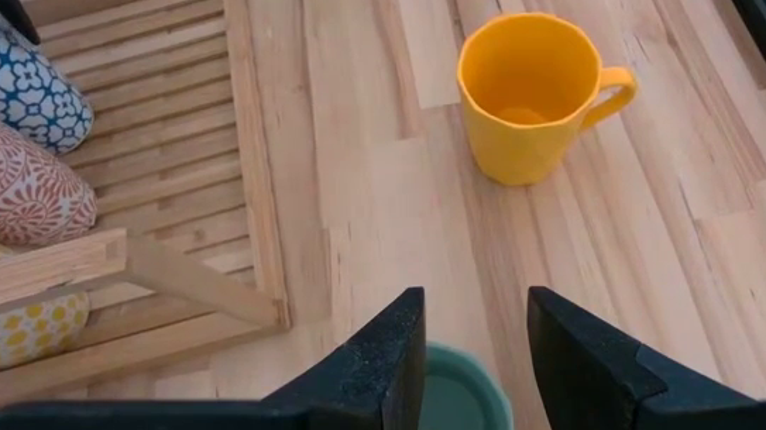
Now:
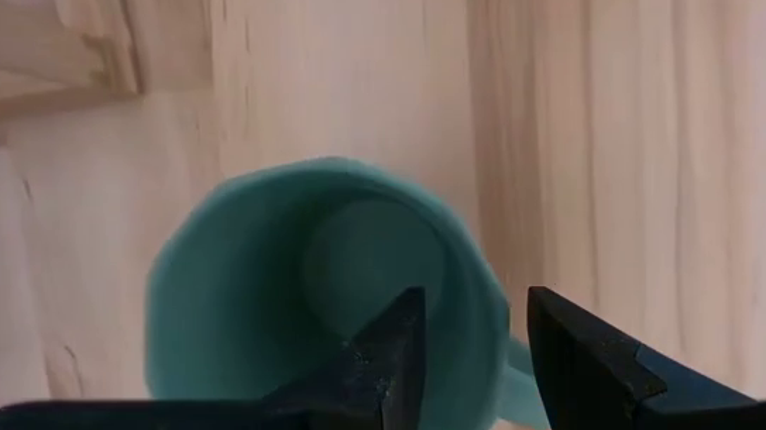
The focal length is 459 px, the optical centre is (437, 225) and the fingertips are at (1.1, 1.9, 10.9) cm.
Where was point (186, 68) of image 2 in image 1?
[317, 310]
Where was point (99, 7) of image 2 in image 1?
[277, 284]
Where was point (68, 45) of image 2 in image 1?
[263, 303]
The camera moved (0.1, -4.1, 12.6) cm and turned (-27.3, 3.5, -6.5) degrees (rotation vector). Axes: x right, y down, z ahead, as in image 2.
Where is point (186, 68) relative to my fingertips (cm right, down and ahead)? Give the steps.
In image 1: (317, 310)
Lens distortion: small
With the camera's turn undone = (317, 310) rotated by (27.3, -3.5, 6.5) degrees = (285, 69)
Parallax in x = 285 − 186 = 99 px
Pixels from centre = 285 − 437 = -152 px
Depth = (focal length × move right − pixels from centre × move ahead) ÷ parallax = (459 × 0.1 − (-152) × 12.6) ÷ 99 = (45.9 − (-1915.2)) ÷ 99 = 1961.1 ÷ 99 = 19.8 cm
Right of the camera = (x − centre x) × depth ÷ focal length = (186 − 437) × 19.8 ÷ 459 = -10.8 cm
Down from the camera = (y − centre y) × depth ÷ focal length = (68 − 225) × 19.8 ÷ 459 = -6.8 cm
From the fingertips = (right, down, depth) − fingertips = (-10.8, -6.8, 19.8) − (1.1, 1.9, 10.9) = (-11.9, -8.7, 8.9) cm
Between the fingers? no
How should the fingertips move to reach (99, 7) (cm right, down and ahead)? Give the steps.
In image 1: (277, 284)
Lens distortion: small
With the camera's turn undone = (277, 284) rotated by (27.3, -3.5, 6.5) degrees = (240, 34)
Parallax in x = 240 − 99 = 141 px
Pixels from centre = 240 − 437 = -197 px
Depth = (focal length × move right − pixels from centre × move ahead) ÷ parallax = (459 × 0.1 − (-197) × 12.6) ÷ 141 = (45.9 − (-2482.2)) ÷ 141 = 2528.1 ÷ 141 = 17.9 cm
Right of the camera ≈ -13.4 cm
Down from the camera ≈ -8.6 cm
From the fingertips = (right, down, depth) − fingertips = (-13.4, -8.6, 17.9) − (1.1, 1.9, 10.9) = (-14.5, -10.5, 7.0) cm
Between the fingers? no
